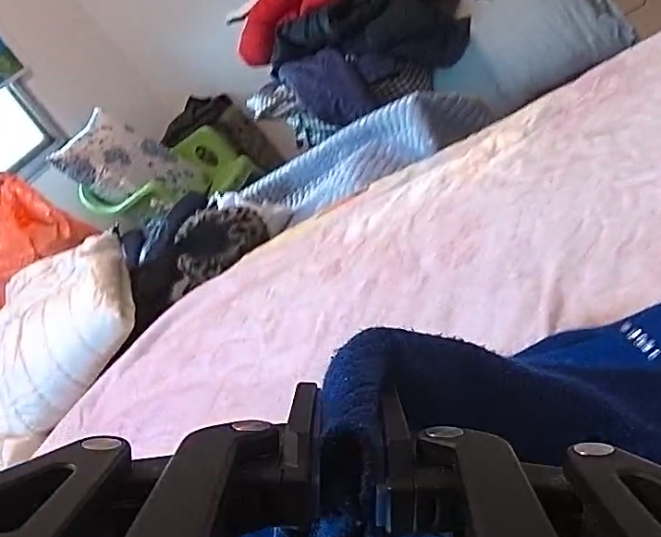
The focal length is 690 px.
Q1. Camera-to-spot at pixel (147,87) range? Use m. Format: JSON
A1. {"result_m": 3.11}

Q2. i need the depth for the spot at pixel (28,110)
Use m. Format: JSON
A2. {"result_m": 2.67}

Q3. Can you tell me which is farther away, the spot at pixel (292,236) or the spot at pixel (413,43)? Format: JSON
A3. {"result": "spot at pixel (413,43)"}

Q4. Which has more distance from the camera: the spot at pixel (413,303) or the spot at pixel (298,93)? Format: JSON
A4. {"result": "spot at pixel (298,93)"}

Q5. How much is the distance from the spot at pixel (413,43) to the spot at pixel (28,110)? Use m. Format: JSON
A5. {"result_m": 1.78}

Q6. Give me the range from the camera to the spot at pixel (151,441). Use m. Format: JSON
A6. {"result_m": 0.65}

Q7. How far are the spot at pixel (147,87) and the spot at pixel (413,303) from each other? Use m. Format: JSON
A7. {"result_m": 2.87}

